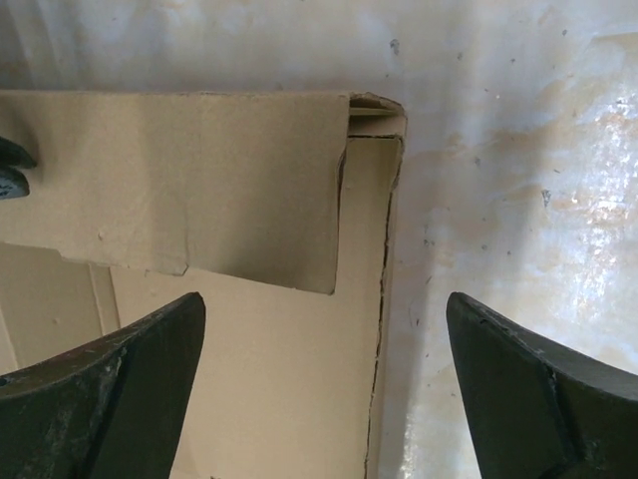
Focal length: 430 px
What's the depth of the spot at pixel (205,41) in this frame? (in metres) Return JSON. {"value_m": 0.201}
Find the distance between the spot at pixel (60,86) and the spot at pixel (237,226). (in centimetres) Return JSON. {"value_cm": 17.5}
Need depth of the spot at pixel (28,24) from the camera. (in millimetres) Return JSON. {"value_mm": 238}
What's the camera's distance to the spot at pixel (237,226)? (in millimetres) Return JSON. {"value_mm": 142}
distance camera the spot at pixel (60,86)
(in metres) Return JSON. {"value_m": 0.244}
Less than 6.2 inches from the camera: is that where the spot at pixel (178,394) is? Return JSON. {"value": true}
